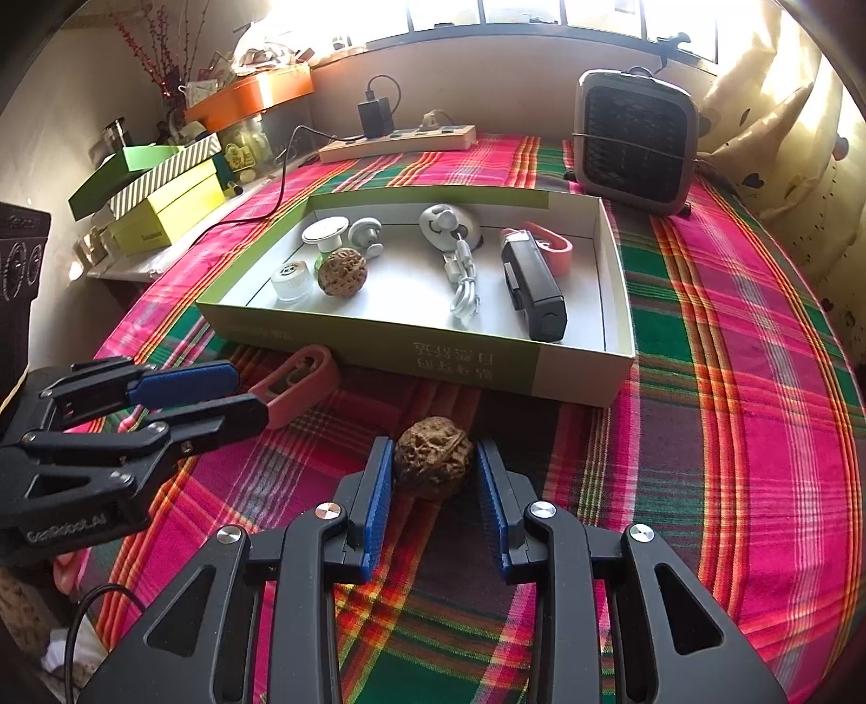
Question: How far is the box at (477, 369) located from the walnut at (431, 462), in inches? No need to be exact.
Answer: Close to 2 in.

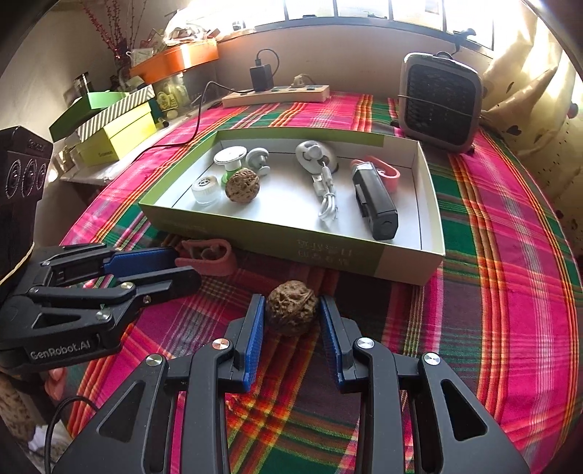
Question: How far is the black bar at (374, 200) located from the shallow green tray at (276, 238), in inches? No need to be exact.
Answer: Close to 3 in.

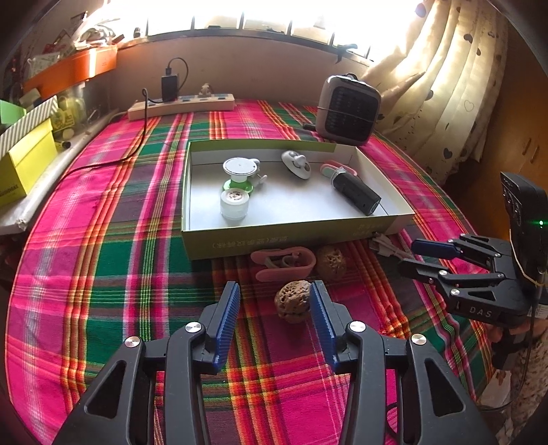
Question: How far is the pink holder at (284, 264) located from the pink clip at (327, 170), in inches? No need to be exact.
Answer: Close to 6 in.

